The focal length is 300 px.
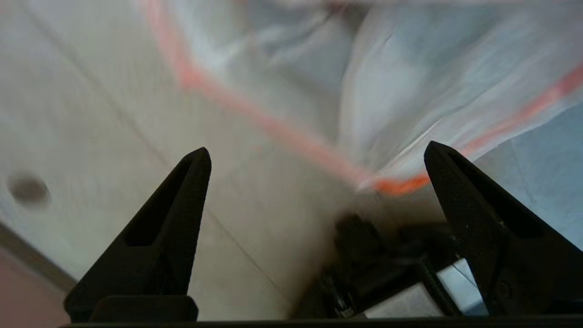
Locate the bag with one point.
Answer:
(410, 91)

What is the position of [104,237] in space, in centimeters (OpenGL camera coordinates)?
(-37.3, -14.1, -59.8)

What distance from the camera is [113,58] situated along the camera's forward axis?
508 millimetres

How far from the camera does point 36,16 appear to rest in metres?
0.484

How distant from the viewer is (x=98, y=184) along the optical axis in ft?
1.887

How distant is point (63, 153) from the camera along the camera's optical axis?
0.556 meters

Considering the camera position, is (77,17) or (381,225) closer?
(77,17)

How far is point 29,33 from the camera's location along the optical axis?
0.498 m

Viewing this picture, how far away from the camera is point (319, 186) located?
649 mm

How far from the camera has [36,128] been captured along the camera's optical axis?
1.769ft

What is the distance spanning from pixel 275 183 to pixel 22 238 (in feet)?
1.629

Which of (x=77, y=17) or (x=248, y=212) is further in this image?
(x=248, y=212)

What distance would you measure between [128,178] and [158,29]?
279 millimetres

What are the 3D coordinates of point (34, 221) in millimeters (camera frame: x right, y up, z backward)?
(-493, -105, -576)

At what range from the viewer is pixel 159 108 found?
1.767 ft

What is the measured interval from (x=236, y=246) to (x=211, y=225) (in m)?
0.075

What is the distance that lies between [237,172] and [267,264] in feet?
0.775
